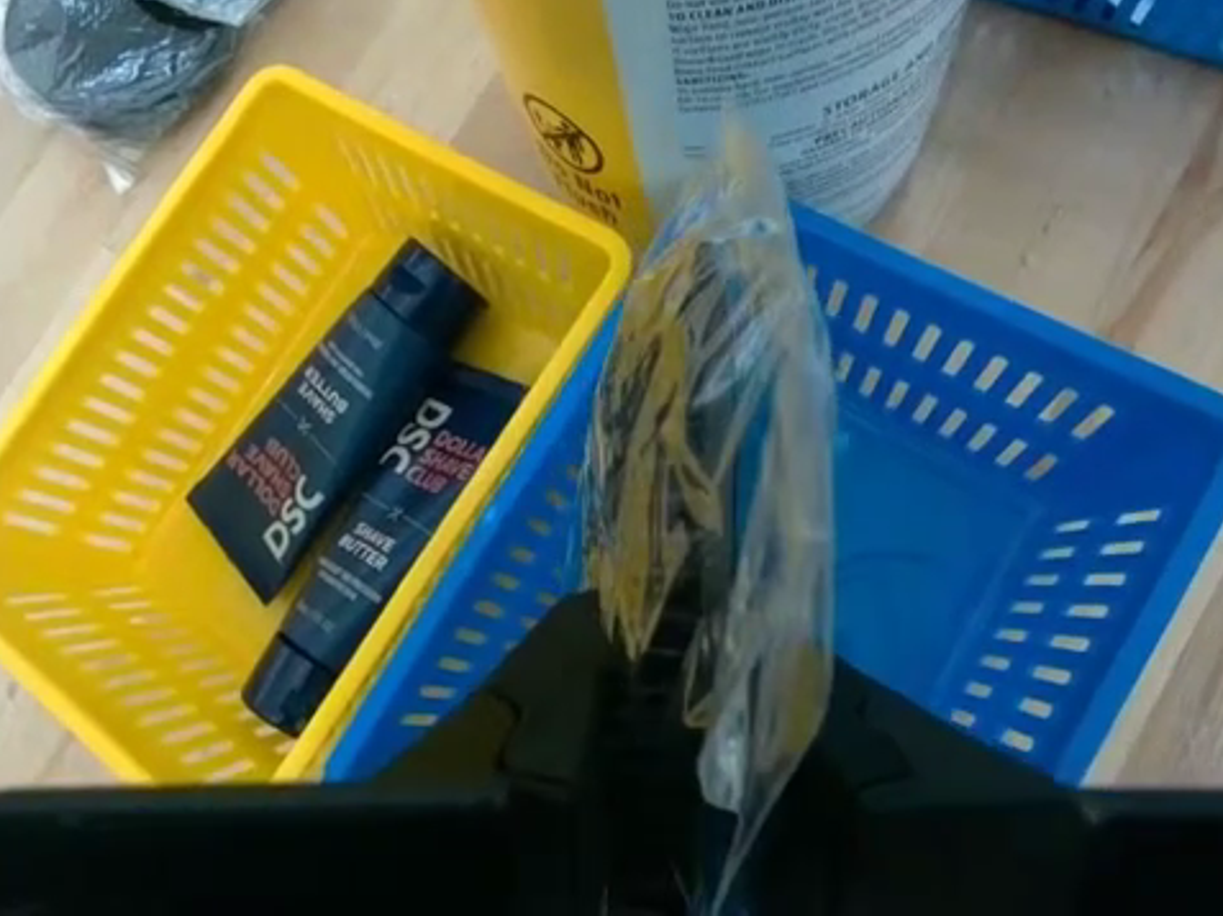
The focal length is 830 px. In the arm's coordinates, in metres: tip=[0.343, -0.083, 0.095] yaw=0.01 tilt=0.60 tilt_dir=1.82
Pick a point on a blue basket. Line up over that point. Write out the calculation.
Blue basket: pixel (1042, 465)
Spot straight below the gripper: (644, 608)
Offset right in the image: about 0.082 m
Offset up in the image: about 0.035 m
Image right, in the arm's axes = (cos(yaw), sin(yaw)) = (cos(0.01), sin(0.01)) = (1.000, 0.010)
Image up, in the arm's axes = (-sin(yaw), cos(yaw)) = (-0.010, 1.000)
Move = offset right * image right + offset up * image up = 0.082 * (1.000, 0.010) + 0.035 * (-0.010, 1.000) = (0.082, 0.036) m
New position = tip + move = (0.343, -0.083) + (0.082, 0.036) = (0.425, -0.047) m
Length of the move = sqrt(0.082^2 + 0.036^2) = 0.090 m
Lined up before the move (within 0.02 m)? 0.090 >= 0.02, so no
